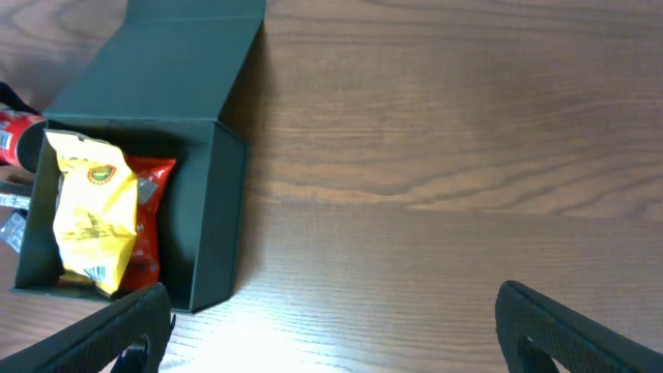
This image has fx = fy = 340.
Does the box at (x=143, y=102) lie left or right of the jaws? Left.
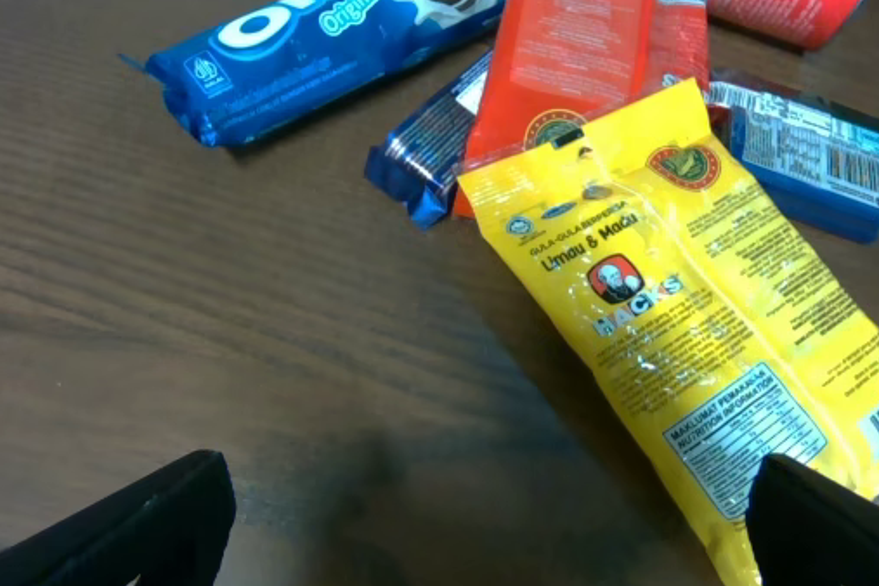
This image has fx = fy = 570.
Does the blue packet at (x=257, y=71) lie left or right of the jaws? Left.
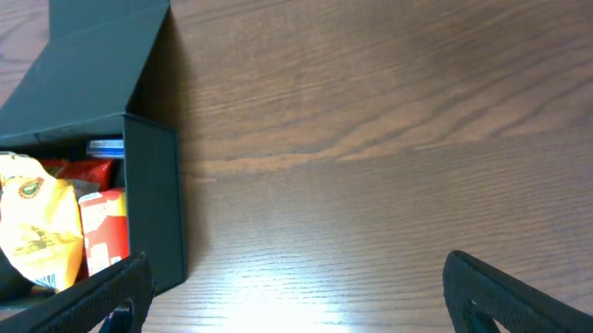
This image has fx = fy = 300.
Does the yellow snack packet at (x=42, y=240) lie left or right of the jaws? Left.
